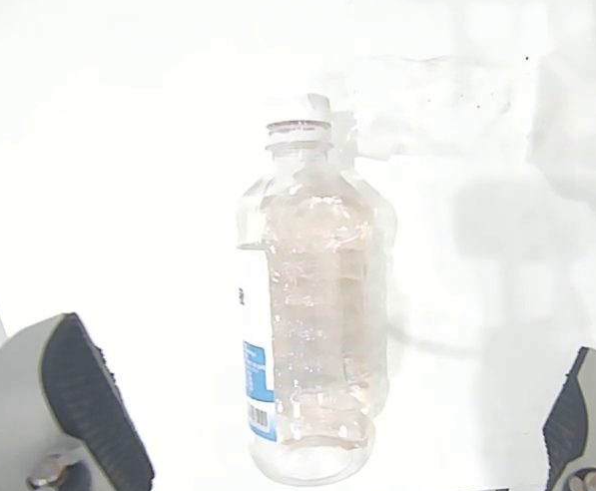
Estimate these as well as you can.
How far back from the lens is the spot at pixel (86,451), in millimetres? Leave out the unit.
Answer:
90
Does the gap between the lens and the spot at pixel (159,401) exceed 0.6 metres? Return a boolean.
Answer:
False
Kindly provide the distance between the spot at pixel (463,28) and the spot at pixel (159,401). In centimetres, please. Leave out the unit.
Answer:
27.6
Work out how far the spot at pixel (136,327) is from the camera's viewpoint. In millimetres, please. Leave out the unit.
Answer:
306
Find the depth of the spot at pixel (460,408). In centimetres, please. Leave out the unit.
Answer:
25.7
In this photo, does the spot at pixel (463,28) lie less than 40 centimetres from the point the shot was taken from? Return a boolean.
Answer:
True
